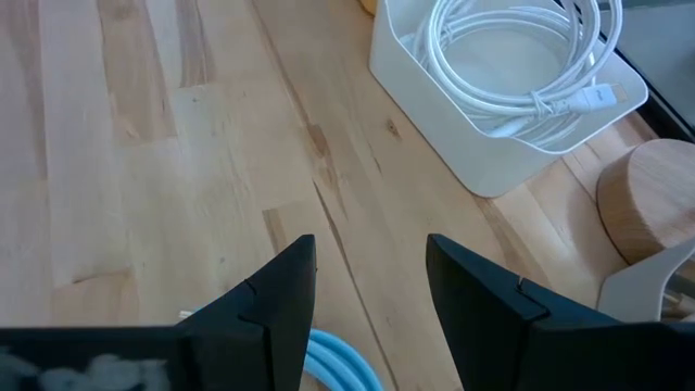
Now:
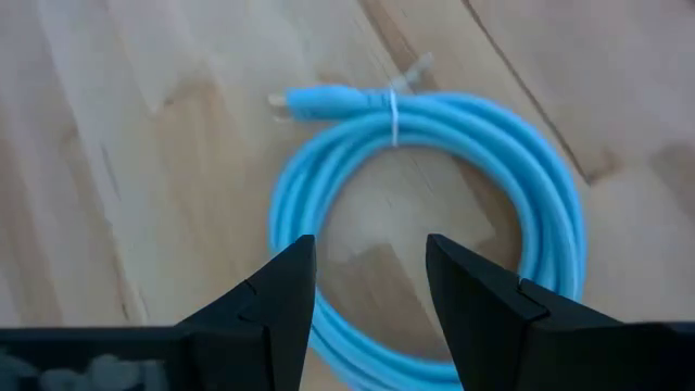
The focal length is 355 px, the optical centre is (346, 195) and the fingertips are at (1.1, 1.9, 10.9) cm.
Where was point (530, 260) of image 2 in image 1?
out of view
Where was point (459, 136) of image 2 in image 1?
[329, 376]
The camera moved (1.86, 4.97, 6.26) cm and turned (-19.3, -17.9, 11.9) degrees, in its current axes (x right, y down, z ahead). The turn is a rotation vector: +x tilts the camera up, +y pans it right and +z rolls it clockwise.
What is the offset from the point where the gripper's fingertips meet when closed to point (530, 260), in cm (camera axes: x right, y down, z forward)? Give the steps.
Match in image 1: out of view, so can't triangulate
Estimated depth ≈ 14.0 cm
Right of the camera = (x − centre x) × depth / focal length = (530 − 346) × 14.0 / 355 = 7.3 cm
Down from the camera = (y − centre y) × depth / focal length = (260 − 195) × 14.0 / 355 = 2.6 cm
From the fingertips = (right, down, depth) − fingertips = (7.3, 2.6, 14.0) − (1.1, 1.9, 10.9) = (6.2, 0.7, 3.1) cm
If I closed now, would that point be between the fingertips? no
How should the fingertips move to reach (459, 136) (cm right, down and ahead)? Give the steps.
Match in image 1: (329, 376)
Lens distortion: small
With the camera's turn undone = (329, 376) rotated by (19.3, 17.9, -11.9) degrees = (463, 236)
Disparity in y = 236 − 136 = 100 px
Pixels from centre = 236 − 195 = 41 px
Depth = (focal length × move down − pixels from centre × move ahead) / disparity = (355 × 4.97 − 41 × 6.26) / 100 = (1764.35 − 256.66) / 100 = 1507.69 / 100 = 15.1 cm
Right of the camera = (x − centre x) × depth / focal length = (459 − 346) × 15.1 / 355 = 4.8 cm
Down from the camera = (y − centre y) × depth / focal length = (136 − 195) × 15.1 / 355 = -2.5 cm
From the fingertips = (right, down, depth) − fingertips = (4.8, -2.5, 15.1) − (1.1, 1.9, 10.9) = (3.7, -4.4, 4.2) cm
If I closed now, would that point be between the fingertips? no
